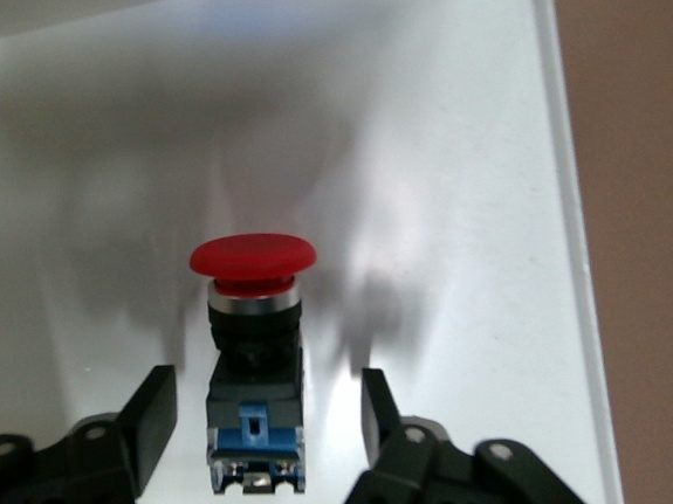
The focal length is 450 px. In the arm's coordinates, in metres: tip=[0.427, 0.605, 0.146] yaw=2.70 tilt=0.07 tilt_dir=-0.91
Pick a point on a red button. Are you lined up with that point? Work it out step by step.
Red button: pixel (253, 264)
Where the gripper would land: (271, 389)
Error right in the picture ≈ -0.002 m
Error up in the picture ≈ 0.050 m
Picture right, in the arm's axes = (cos(yaw), sin(yaw)) = (cos(2.70), sin(2.70)) = (-0.904, 0.427)
Picture up, in the arm's axes = (-sin(yaw), cos(yaw)) = (-0.427, -0.904)
Move = error right × picture right + error up × picture up = -0.002 × (-0.904, 0.427) + 0.050 × (-0.427, -0.904) = (-0.020, -0.046) m
Target = tip + move = (0.427, 0.605) + (-0.020, -0.046) = (0.407, 0.559) m
Length of the move = √((-0.020)² + (-0.046)²) = 0.050 m
Lined up (within 0.02 m)? 0.050 ≥ 0.02, so no
